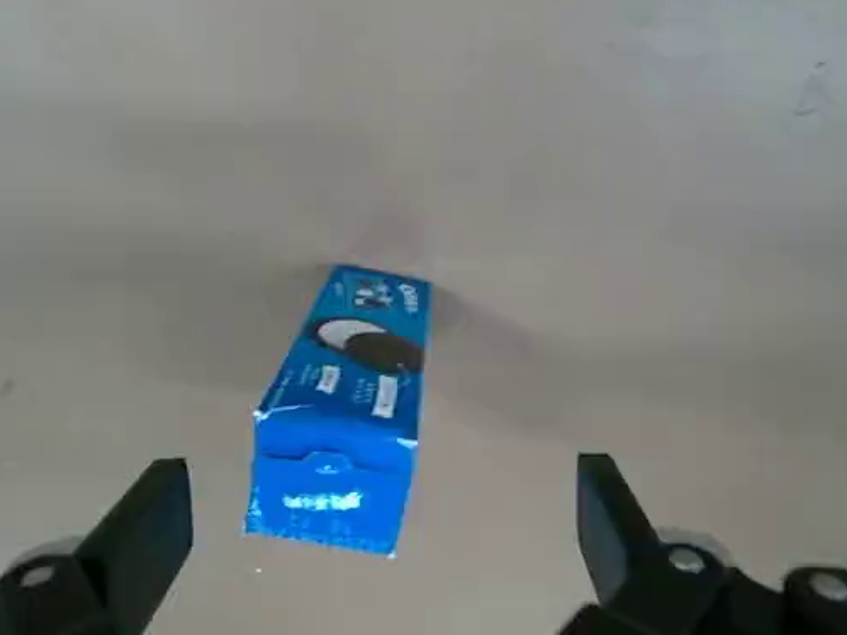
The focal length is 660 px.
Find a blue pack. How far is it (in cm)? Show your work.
Pixel: (342, 406)
Endpoints: (262, 399), (419, 416)
Span in the image = sqrt((419 - 262)^2 + (416 - 399)^2) = 158 px
Physical span ≈ 6.0 cm
Distance = focal length * physical span / span in the image = 660 * 6.0 / 158 = 25.1 cm
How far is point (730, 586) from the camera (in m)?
0.093
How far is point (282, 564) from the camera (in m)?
0.460
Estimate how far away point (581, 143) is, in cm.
38.2
